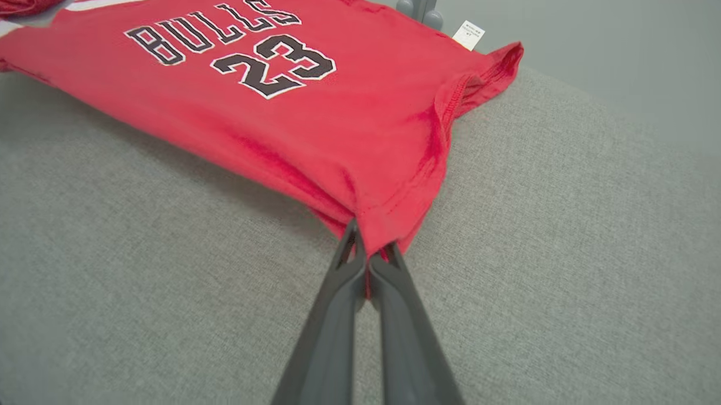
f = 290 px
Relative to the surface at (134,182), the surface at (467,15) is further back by 356 mm.
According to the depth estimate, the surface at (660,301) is 198 mm from the camera.
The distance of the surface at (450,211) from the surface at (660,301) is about 158 mm.
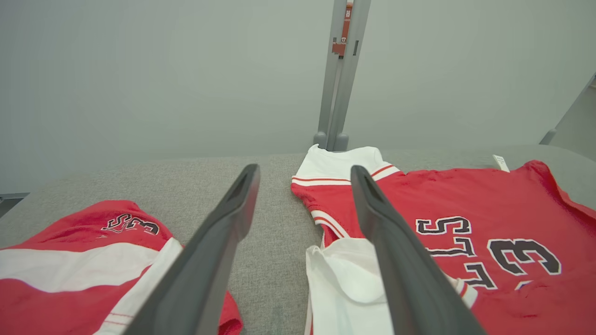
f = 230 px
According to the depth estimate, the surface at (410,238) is 70 mm from the camera.
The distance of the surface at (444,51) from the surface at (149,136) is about 840 mm.
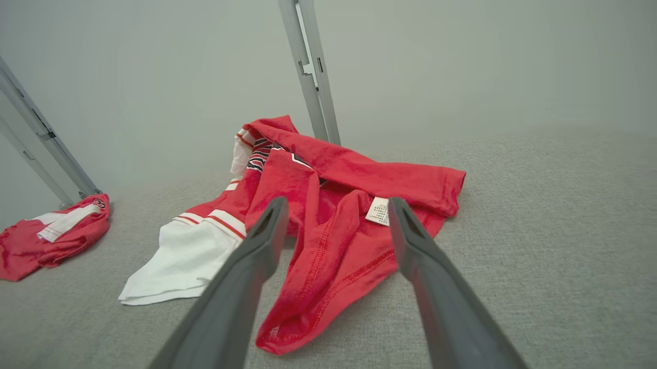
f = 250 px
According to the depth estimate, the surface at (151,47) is 707 mm from the camera.
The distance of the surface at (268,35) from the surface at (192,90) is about 297 mm.
